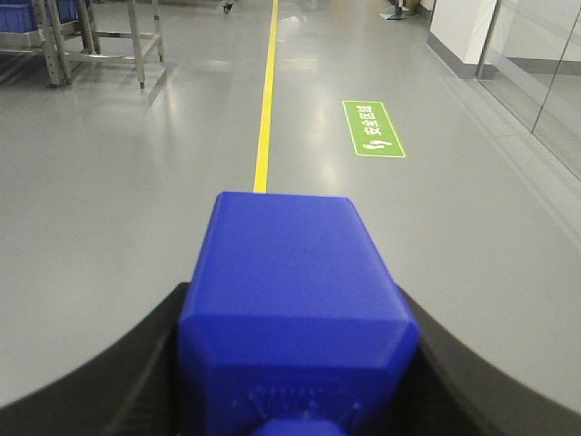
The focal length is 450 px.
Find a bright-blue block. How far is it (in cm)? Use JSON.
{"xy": [290, 246], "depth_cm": 11.4}
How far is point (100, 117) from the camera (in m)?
2.538
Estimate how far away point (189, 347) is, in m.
0.086
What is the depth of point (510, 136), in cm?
265.2
